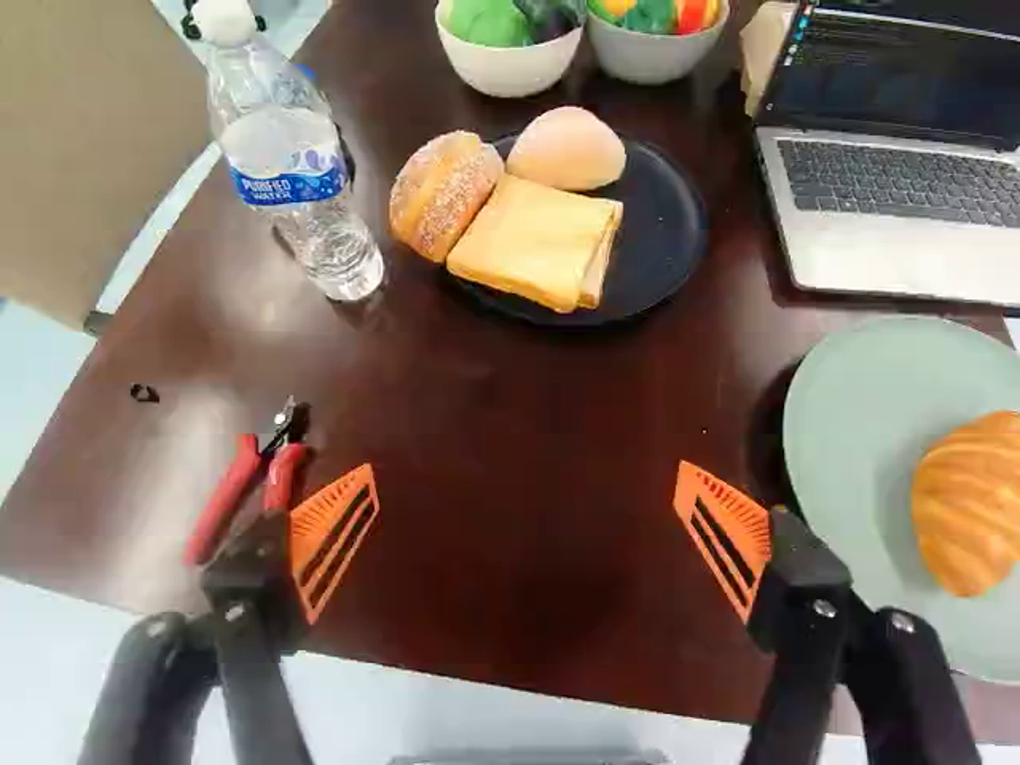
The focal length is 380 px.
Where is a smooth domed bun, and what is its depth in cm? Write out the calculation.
Location: (566, 150)
Edges: (512, 149), (623, 149)
Span in pixels = 623 - 512 = 111 px
Real span ≈ 10.4 cm
Depth = focal length × real span / span in pixels = 380 × 10.4 / 111 = 35.6 cm
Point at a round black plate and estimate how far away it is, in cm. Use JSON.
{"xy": [662, 241], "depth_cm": 34.3}
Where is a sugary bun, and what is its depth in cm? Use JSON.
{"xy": [442, 193], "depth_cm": 28.7}
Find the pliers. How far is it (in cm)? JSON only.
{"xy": [236, 491], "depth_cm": 25.6}
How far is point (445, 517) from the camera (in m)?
0.256
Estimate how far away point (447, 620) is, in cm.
23.2
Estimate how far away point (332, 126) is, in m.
0.230
